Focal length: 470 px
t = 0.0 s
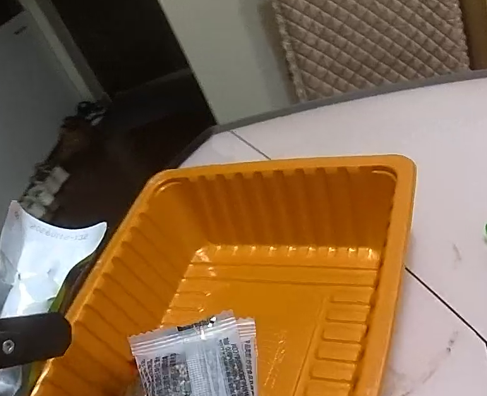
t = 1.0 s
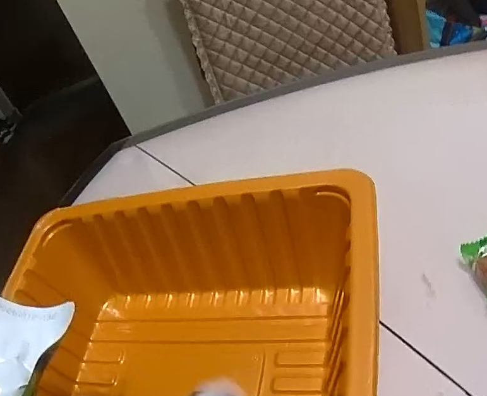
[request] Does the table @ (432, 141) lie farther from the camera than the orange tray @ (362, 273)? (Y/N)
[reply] Y.
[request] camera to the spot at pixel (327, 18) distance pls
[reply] Around 97.9 centimeters.
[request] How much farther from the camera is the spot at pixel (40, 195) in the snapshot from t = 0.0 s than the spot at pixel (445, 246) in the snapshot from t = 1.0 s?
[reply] 194.6 centimeters.
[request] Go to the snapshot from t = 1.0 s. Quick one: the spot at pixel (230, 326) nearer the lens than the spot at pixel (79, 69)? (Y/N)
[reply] Y.
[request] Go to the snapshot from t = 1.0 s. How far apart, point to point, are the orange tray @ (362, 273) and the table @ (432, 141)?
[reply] Around 20.2 centimeters.
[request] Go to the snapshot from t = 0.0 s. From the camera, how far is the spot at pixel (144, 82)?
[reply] Around 307.9 centimeters.
